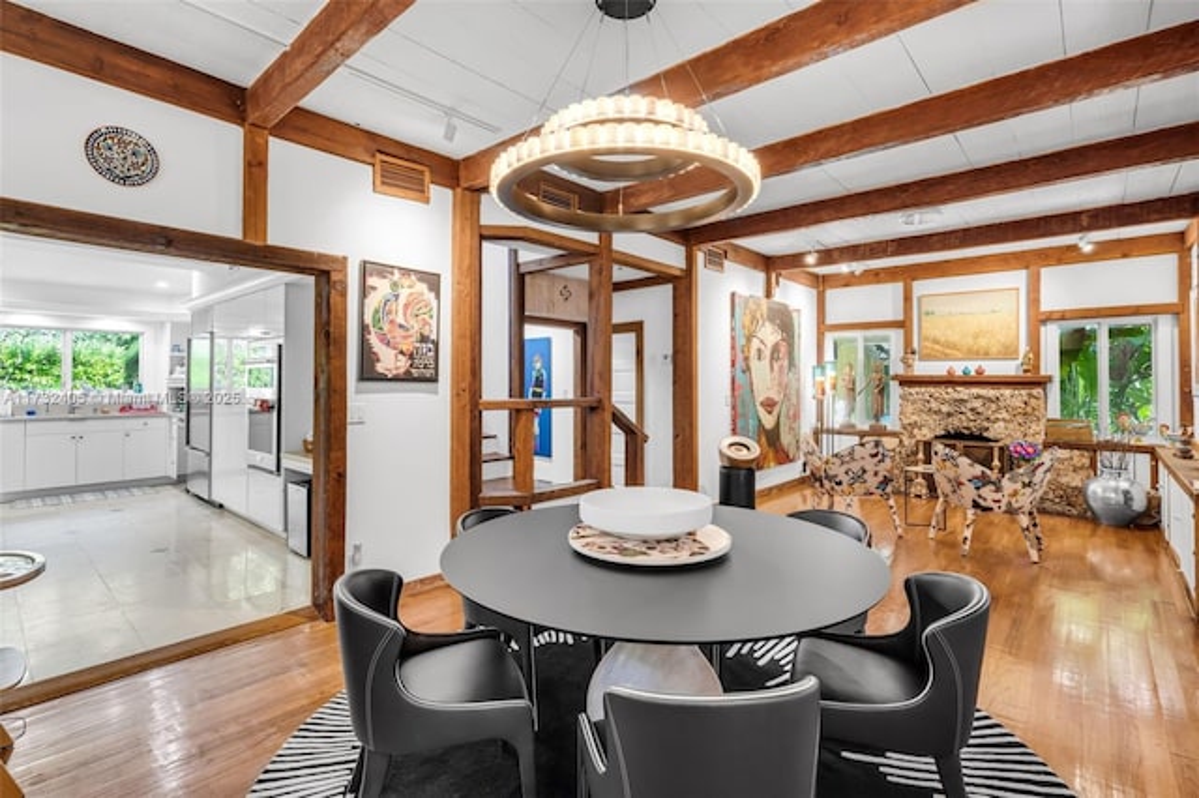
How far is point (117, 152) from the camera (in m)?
2.781
